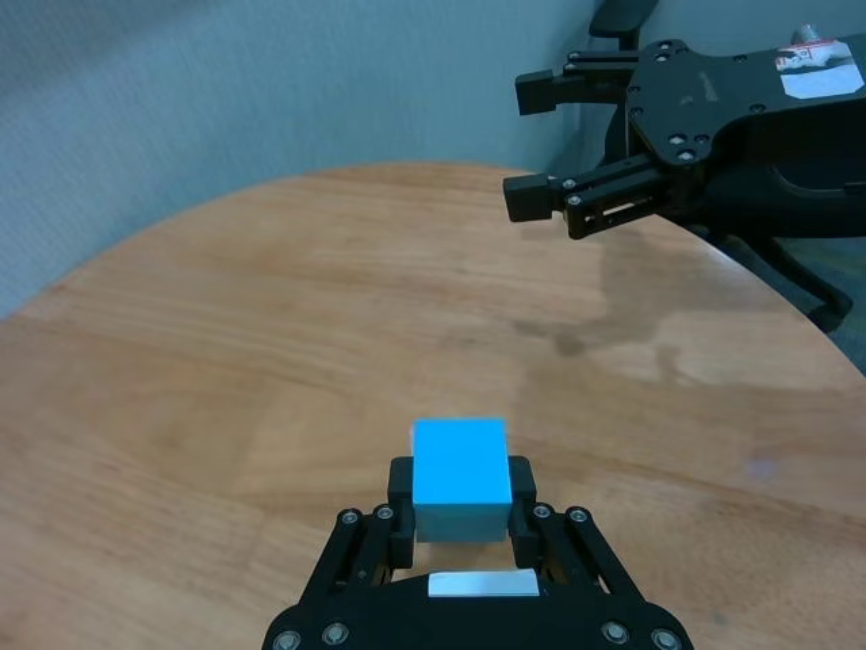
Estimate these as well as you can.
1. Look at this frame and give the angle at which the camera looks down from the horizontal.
About 50 deg.
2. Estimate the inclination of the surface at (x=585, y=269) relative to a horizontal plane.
About 0 deg.
